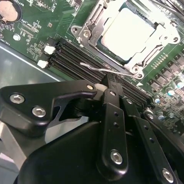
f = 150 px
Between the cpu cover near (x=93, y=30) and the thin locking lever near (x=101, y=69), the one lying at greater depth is the thin locking lever.
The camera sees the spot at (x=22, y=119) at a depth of 66 mm.
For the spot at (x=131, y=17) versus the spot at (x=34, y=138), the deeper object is the spot at (x=131, y=17).
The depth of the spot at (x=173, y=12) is 143 mm.
